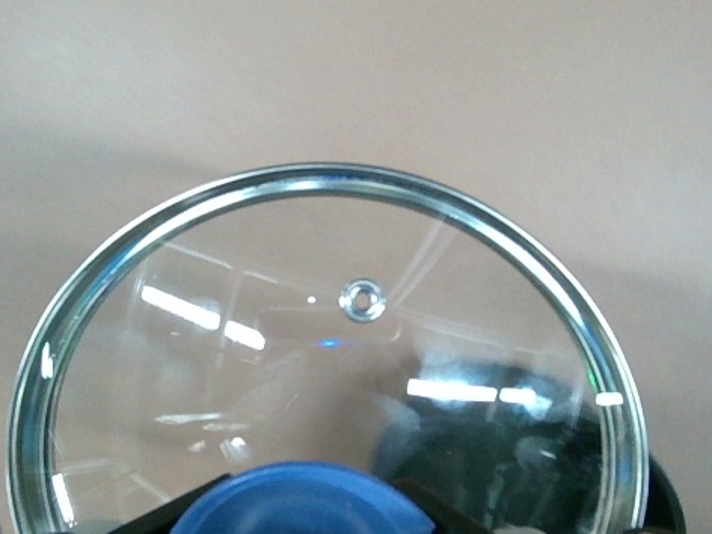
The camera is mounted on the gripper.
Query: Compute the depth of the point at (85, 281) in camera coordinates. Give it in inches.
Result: 6.1 in
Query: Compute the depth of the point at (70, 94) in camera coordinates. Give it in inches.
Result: 14.1 in
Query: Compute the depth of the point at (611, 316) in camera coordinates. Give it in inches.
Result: 14.3 in
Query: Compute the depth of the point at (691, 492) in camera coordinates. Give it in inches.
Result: 14.8 in
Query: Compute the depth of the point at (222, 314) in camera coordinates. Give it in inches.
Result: 10.7 in
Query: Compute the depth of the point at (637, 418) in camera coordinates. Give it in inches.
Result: 6.8 in
